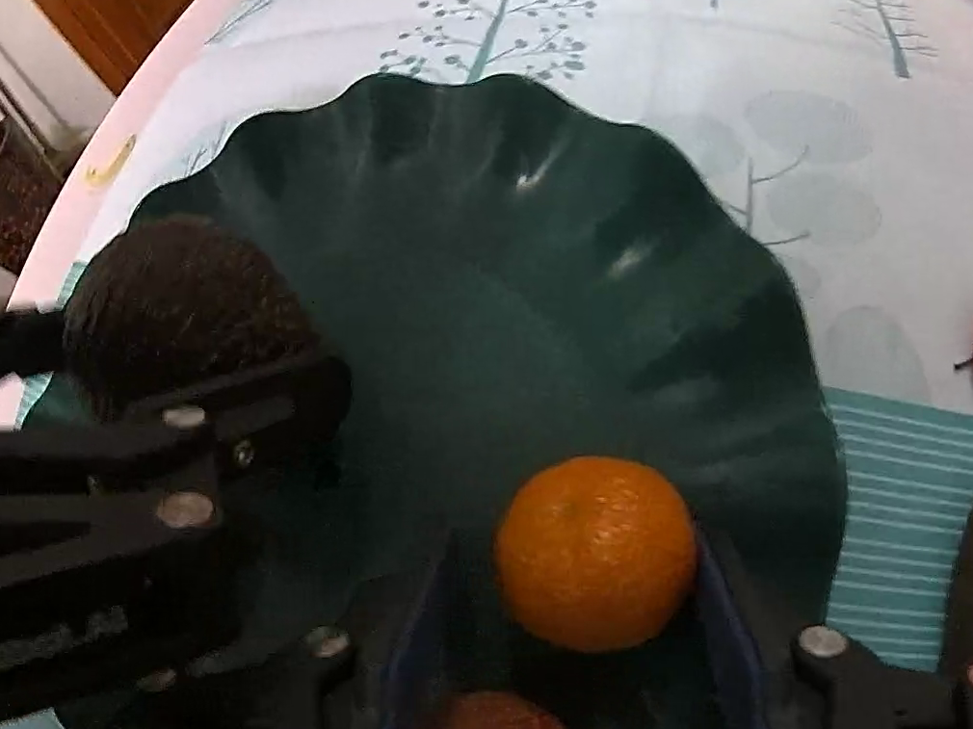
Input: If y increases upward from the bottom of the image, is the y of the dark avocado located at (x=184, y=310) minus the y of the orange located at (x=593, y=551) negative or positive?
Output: Positive.
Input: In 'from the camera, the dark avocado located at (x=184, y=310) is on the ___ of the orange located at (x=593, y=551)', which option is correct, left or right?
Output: Left.
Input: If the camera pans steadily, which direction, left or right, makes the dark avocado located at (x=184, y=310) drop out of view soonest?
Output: Right.
